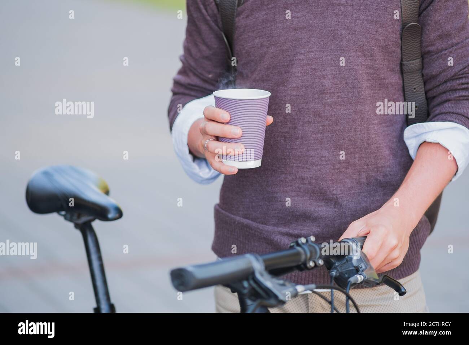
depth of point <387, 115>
140.0 cm
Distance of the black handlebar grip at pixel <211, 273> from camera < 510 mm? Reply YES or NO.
NO
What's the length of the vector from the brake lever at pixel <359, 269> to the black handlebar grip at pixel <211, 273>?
24.9 cm
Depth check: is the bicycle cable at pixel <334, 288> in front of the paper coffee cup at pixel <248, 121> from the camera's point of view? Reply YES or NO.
YES
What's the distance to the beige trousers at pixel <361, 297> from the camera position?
139.8 cm
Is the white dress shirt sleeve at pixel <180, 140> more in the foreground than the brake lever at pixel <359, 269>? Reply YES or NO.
NO
